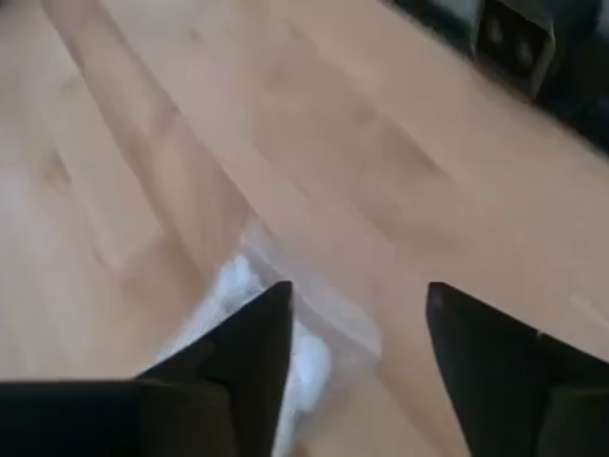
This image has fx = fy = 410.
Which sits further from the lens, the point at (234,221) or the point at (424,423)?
The point at (234,221)
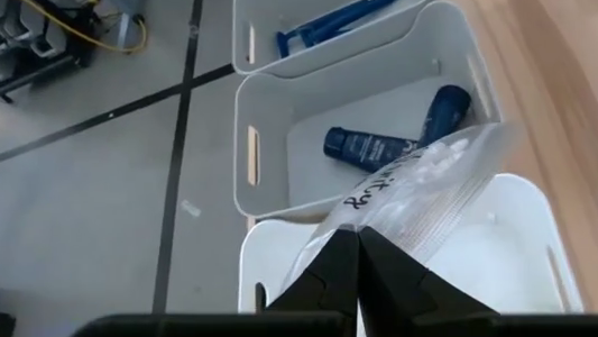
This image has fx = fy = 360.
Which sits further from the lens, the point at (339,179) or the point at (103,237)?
The point at (103,237)
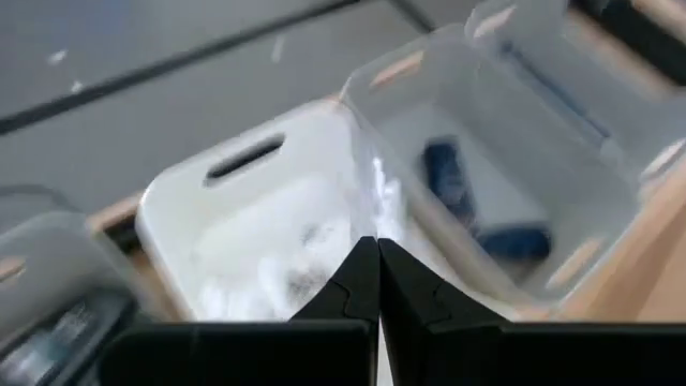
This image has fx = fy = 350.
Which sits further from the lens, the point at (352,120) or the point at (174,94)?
The point at (174,94)
